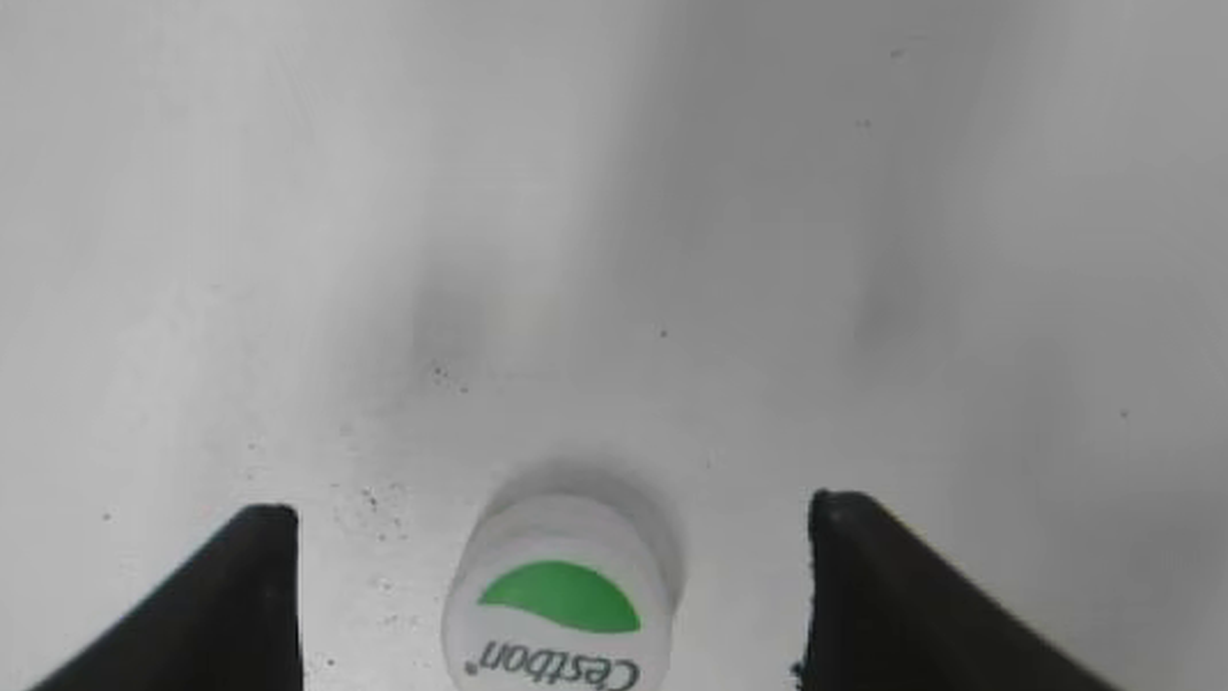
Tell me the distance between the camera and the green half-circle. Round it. 15 cm
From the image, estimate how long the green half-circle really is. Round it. 2 cm
